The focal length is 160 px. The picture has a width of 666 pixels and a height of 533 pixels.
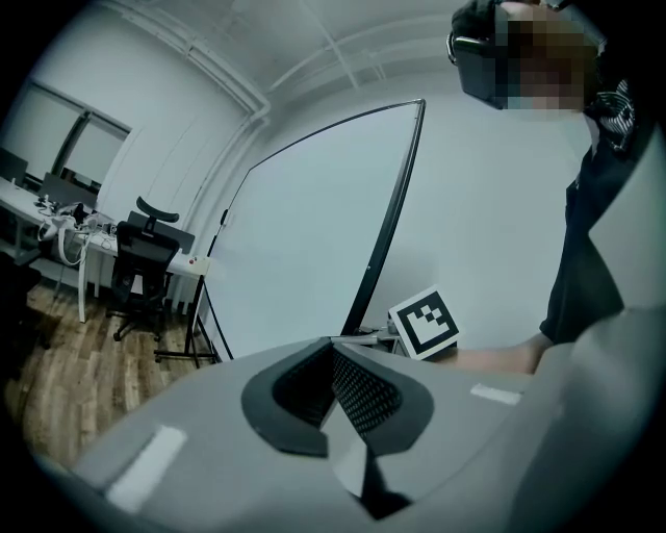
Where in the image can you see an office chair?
[139,255]

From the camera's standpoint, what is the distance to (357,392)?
7.4cm

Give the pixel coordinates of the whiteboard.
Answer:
[302, 240]
